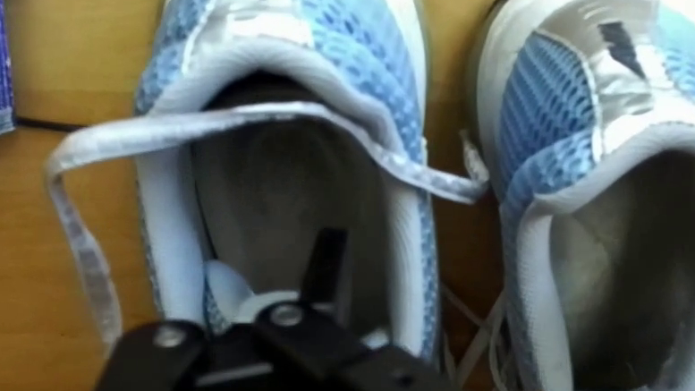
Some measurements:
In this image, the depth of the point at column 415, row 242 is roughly 0.158 m.
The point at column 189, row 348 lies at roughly 0.106 m from the camera.
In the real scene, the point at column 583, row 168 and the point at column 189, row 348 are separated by 0.090 m, point to point.
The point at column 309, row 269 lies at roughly 0.135 m from the camera.
